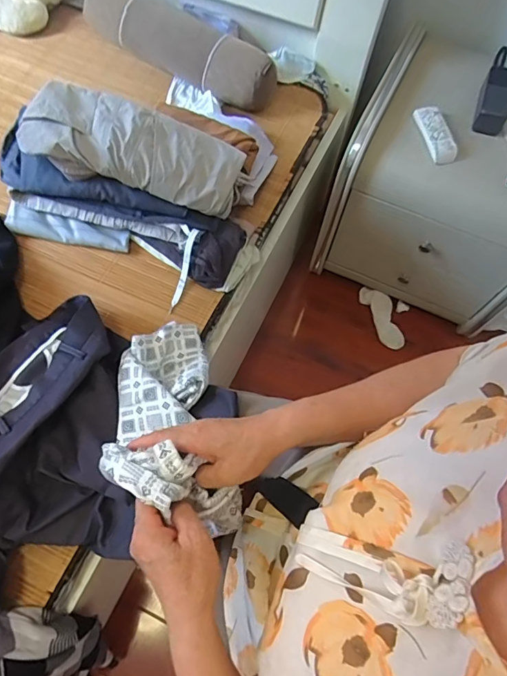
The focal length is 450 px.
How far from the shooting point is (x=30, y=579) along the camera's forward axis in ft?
1.97

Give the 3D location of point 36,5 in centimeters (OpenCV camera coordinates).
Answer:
(-51.4, -77.4, 109.1)

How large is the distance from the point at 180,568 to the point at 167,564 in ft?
0.04

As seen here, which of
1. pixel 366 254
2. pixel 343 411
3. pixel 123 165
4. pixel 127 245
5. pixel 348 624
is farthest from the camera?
pixel 366 254

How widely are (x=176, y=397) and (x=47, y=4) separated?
1.07 meters

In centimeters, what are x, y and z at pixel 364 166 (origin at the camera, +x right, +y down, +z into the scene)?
(23.6, -36.5, 101.5)

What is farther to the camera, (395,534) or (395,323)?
(395,323)

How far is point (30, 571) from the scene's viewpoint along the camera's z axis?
1.990ft

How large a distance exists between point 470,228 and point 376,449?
2.583 ft

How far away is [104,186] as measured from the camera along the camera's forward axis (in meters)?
0.79

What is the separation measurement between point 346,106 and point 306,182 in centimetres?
22.8

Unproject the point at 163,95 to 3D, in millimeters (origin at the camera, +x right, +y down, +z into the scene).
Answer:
(-208, -548, 1060)

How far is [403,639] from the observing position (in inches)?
10.26

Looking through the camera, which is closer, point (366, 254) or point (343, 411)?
point (343, 411)

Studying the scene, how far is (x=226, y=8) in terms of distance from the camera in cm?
107.4

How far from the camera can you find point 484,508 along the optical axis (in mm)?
263

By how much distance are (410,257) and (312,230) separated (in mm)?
396

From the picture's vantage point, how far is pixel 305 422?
1.365 feet

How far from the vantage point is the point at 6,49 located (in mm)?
1090

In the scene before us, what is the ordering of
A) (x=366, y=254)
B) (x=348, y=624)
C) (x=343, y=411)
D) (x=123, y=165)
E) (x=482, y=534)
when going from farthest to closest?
(x=366, y=254)
(x=123, y=165)
(x=343, y=411)
(x=348, y=624)
(x=482, y=534)

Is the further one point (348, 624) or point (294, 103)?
point (294, 103)

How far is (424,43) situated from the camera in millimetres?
1137

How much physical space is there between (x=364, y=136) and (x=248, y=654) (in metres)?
0.96
